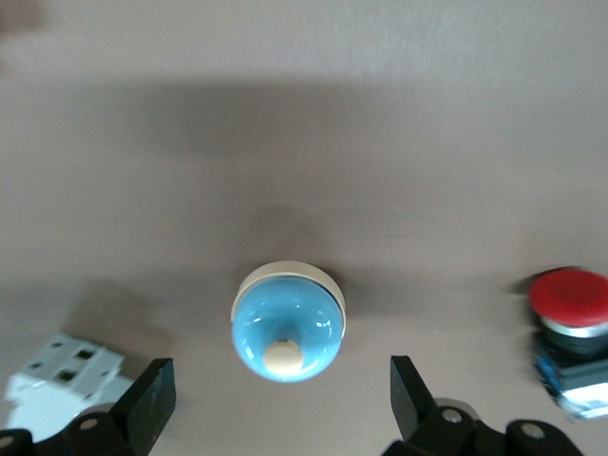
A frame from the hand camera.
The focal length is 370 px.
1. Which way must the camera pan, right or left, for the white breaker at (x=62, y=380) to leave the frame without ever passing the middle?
Right.
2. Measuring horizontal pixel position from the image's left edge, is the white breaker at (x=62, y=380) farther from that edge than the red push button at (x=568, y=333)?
No.
